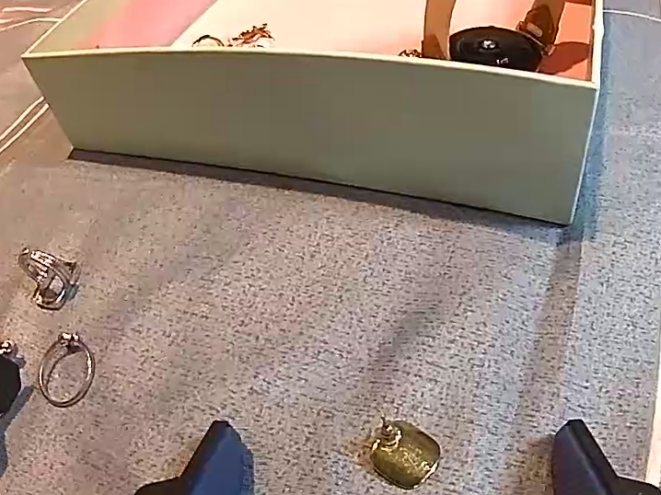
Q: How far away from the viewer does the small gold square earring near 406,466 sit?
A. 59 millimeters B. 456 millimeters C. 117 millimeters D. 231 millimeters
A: C
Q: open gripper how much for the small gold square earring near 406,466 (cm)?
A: 1.6 centimeters
